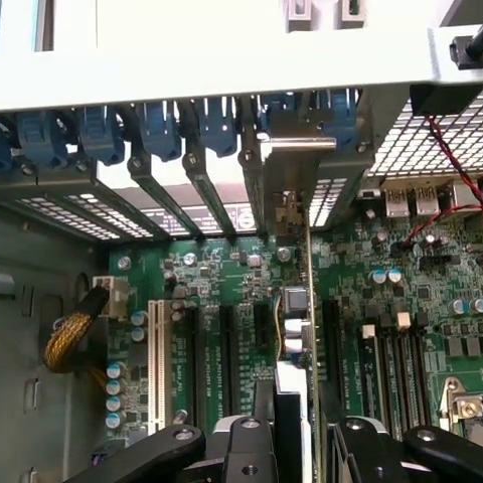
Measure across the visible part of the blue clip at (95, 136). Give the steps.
True size ≈ 1.3 cm
Opposite edges: (81, 140), (120, 131)
Size in pixels = √((120 − 81)² + (140 − 131)²) = 40 px
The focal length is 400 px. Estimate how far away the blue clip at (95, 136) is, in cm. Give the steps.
Distance from the camera = focal length × true size ÷ size in pixels = 400 × 1.3 ÷ 40 = 13.0 cm
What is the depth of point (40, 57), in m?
0.11
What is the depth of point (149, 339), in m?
0.23
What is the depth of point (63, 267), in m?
0.21
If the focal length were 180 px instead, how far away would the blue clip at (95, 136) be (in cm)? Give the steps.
Distance from the camera = focal length × true size ÷ size in pixels = 180 × 1.3 ÷ 40 = 5.8 cm
